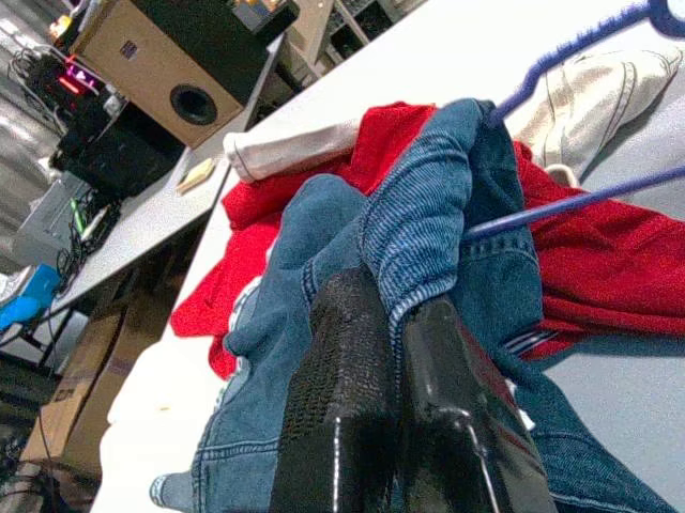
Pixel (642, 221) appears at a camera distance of 23.4 centimetres.
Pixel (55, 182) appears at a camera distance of 130.1 centimetres.
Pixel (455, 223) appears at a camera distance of 8.6 centimetres.
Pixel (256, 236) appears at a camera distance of 47.0 centimetres.
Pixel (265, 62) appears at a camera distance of 108.8 centimetres.
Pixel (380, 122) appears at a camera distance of 35.1 centimetres.
